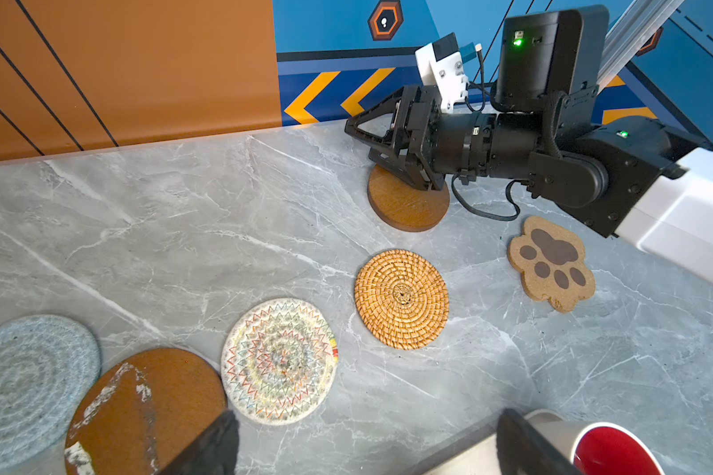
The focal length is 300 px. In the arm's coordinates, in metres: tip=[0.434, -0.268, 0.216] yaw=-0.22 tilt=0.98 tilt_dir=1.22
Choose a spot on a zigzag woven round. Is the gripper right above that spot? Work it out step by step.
Zigzag woven round: pixel (281, 360)
Spot straight below the gripper: (322, 431)
Gap right in the picture: about -0.042 m
Gap up in the picture: about 0.054 m
Picture right, in the arm's axes = (cos(yaw), sin(yaw)) = (cos(-0.22), sin(-0.22)) = (0.976, -0.218)
Picture up, in the arm's axes = (-sin(yaw), cos(yaw)) = (0.218, 0.976)
Move = gap right * picture right + gap up * picture up = -0.042 * (0.976, -0.218) + 0.054 * (0.218, 0.976) = (-0.029, 0.062) m
New position = tip + move = (0.434, -0.268) + (-0.029, 0.062) = (0.405, -0.206) m
Length of the move = sqrt((-0.029)^2 + 0.062^2) = 0.068 m
Lined up (within 0.02 m)? 0.068 >= 0.02, so no
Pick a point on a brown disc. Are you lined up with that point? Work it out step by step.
Brown disc: pixel (139, 425)
Spot straight below the gripper: (322, 431)
Gap right in the picture: about -0.144 m
Gap up in the picture: about 0.005 m
Picture right, in the arm's axes = (cos(yaw), sin(yaw)) = (cos(-0.22), sin(-0.22)) = (0.976, -0.218)
Picture up, in the arm's axes = (-sin(yaw), cos(yaw)) = (0.218, 0.976)
Move = gap right * picture right + gap up * picture up = -0.144 * (0.976, -0.218) + 0.005 * (0.218, 0.976) = (-0.139, 0.036) m
New position = tip + move = (0.434, -0.268) + (-0.139, 0.036) = (0.295, -0.232) m
Length of the move = sqrt((-0.139)^2 + 0.036^2) = 0.144 m
Lined up (within 0.02 m)? 0.144 >= 0.02, so no
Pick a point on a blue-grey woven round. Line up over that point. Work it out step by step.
Blue-grey woven round: pixel (19, 392)
Spot straight below the gripper: (322, 431)
Gap right in the picture: about -0.236 m
Gap up in the picture: about 0.026 m
Picture right, in the arm's axes = (cos(yaw), sin(yaw)) = (cos(-0.22), sin(-0.22)) = (0.976, -0.218)
Picture up, in the arm's axes = (-sin(yaw), cos(yaw)) = (0.218, 0.976)
Move = gap right * picture right + gap up * picture up = -0.236 * (0.976, -0.218) + 0.026 * (0.218, 0.976) = (-0.225, 0.077) m
New position = tip + move = (0.434, -0.268) + (-0.225, 0.077) = (0.209, -0.191) m
Length of the move = sqrt((-0.225)^2 + 0.077^2) = 0.238 m
Lined up already (within 0.02 m)? 0.238 >= 0.02, so no
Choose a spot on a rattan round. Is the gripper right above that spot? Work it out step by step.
Rattan round: pixel (401, 298)
Spot straight below the gripper: (322, 431)
Gap right in the picture: about 0.077 m
Gap up in the picture: about 0.120 m
Picture right, in the arm's axes = (cos(yaw), sin(yaw)) = (cos(-0.22), sin(-0.22)) = (0.976, -0.218)
Picture up, in the arm's axes = (-sin(yaw), cos(yaw)) = (0.218, 0.976)
Move = gap right * picture right + gap up * picture up = 0.077 * (0.976, -0.218) + 0.120 * (0.218, 0.976) = (0.101, 0.100) m
New position = tip + move = (0.434, -0.268) + (0.101, 0.100) = (0.535, -0.168) m
Length of the move = sqrt(0.101^2 + 0.100^2) = 0.142 m
Lined up (within 0.02 m)? 0.142 >= 0.02, so no
